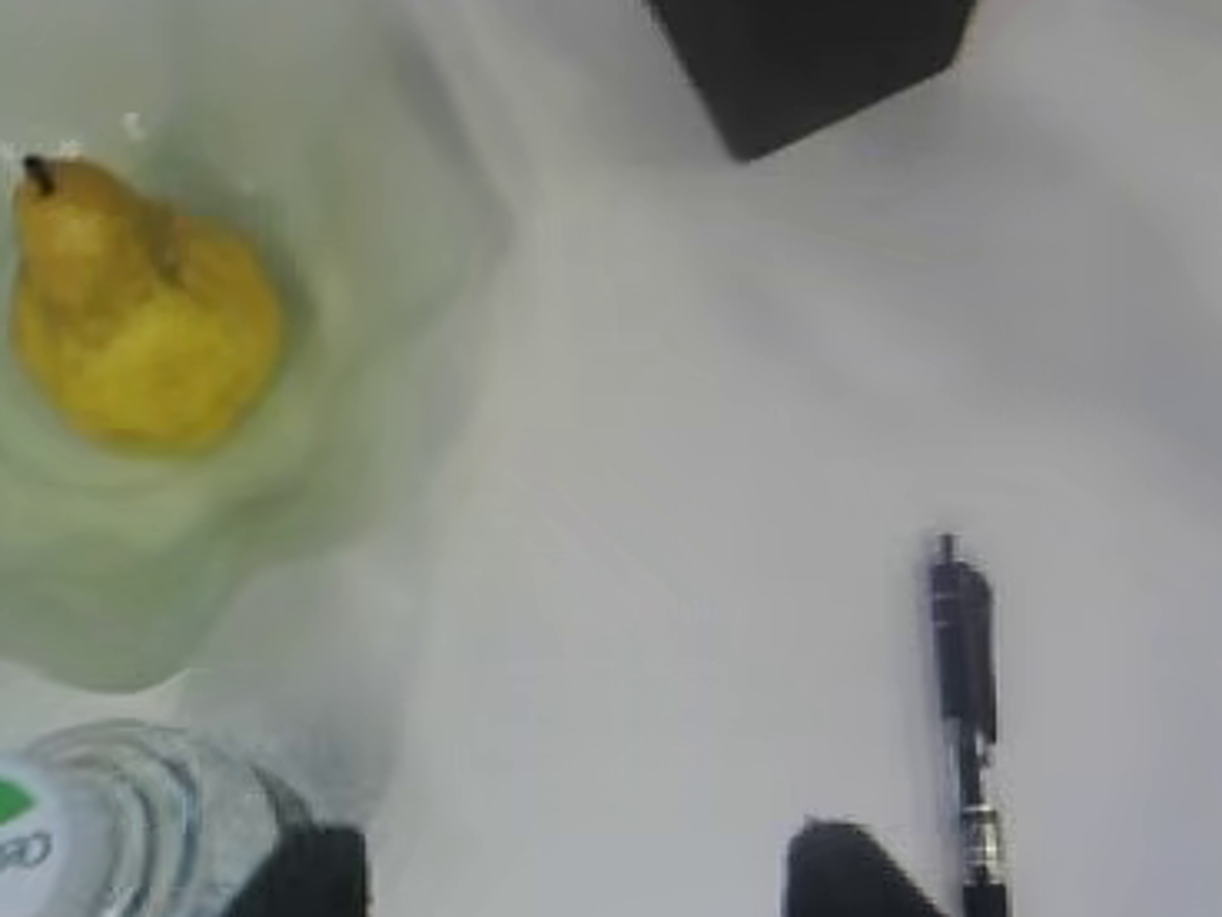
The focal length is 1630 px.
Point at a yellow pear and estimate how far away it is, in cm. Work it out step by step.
Position in the image: (151, 320)
Endpoints: (22, 267), (268, 384)
Apparent span = √((268 - 22)² + (384 - 267)²) = 272 px
Actual span ≈ 7.1 cm
Distance from the camera = focal length × actual span / apparent span = 1630 × 7.1 / 272 = 42.5 cm
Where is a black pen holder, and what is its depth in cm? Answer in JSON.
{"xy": [791, 21], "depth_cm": 41.5}
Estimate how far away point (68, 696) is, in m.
0.461
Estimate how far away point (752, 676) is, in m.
0.451
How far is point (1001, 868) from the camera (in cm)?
42.8
